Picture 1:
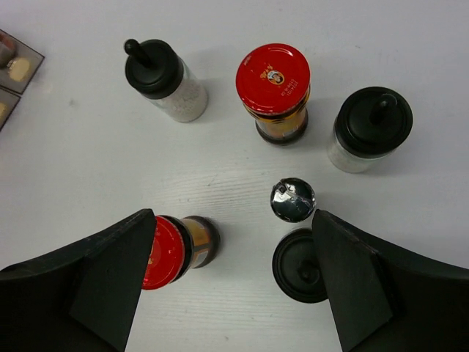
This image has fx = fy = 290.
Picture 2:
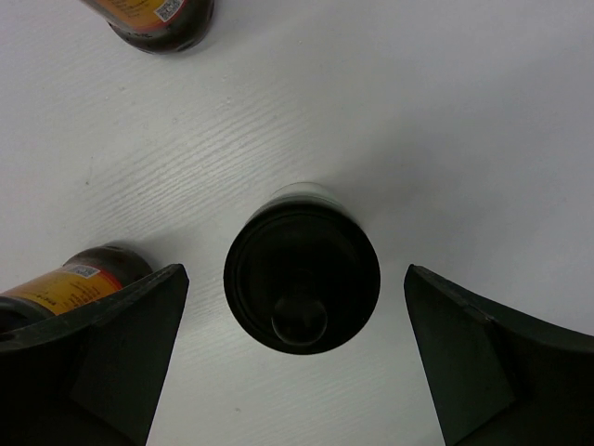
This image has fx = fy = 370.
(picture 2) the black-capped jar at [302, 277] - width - 5.8cm.
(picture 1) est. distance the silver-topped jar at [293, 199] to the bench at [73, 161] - 35.9cm.
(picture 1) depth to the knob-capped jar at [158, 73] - 30.7cm.
